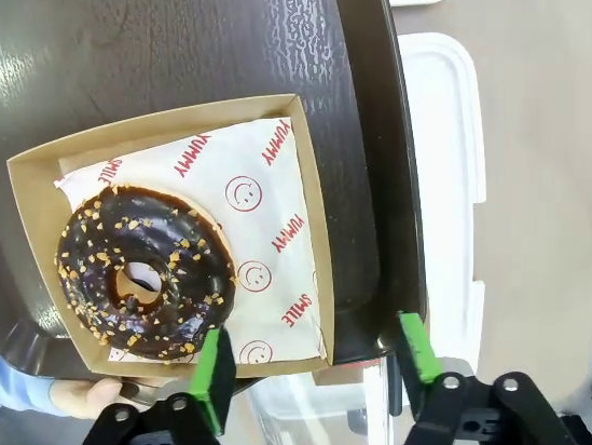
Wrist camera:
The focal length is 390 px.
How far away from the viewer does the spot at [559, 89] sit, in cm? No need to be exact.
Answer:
37
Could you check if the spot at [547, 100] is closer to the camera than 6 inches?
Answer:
no
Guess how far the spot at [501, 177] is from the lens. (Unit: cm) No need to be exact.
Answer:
40
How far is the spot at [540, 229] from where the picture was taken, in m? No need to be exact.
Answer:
0.42
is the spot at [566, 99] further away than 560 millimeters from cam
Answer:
no
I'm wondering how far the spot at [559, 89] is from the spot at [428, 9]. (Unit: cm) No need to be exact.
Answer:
18
